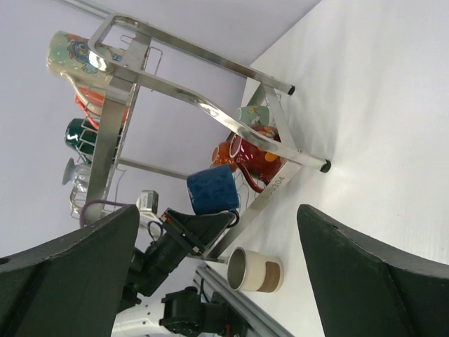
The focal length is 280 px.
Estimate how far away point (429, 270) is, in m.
0.064
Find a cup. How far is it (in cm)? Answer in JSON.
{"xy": [253, 272], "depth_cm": 47.8}
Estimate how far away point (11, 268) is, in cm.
6.5
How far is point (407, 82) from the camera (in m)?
0.372
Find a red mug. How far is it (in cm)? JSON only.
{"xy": [253, 161], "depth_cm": 51.4}
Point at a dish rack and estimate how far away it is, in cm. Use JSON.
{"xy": [128, 74], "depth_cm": 39.3}
